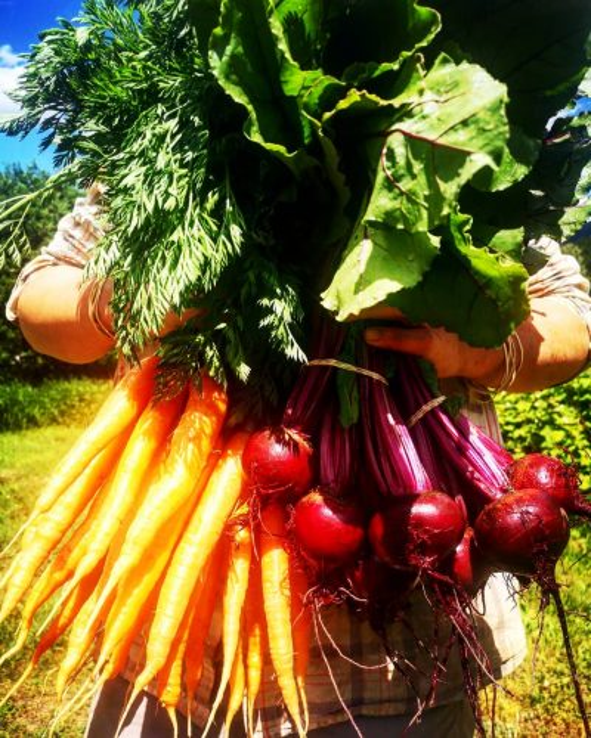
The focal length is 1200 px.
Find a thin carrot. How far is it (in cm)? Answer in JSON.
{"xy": [195, 552], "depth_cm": 86.7}
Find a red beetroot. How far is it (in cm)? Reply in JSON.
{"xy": [417, 530], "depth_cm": 78.0}
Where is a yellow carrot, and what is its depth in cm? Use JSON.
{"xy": [173, 477], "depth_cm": 87.5}
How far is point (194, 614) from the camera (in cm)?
89.3
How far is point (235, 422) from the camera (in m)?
0.885
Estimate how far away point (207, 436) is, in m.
0.867
